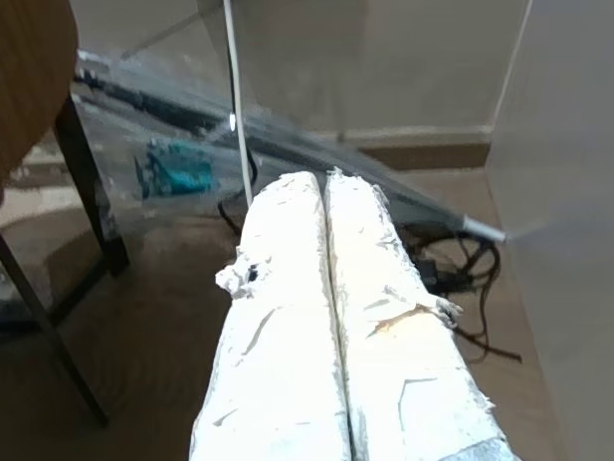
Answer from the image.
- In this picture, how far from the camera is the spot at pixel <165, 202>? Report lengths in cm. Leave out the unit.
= 77.5
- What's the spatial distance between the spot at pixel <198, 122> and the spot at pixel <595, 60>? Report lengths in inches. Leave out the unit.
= 17.8
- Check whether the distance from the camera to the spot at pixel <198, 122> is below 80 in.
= Yep.
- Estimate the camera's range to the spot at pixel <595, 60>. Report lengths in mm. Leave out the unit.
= 608
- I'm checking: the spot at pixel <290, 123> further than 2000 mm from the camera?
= Nope.
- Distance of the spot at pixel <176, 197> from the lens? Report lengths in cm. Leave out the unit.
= 77.4
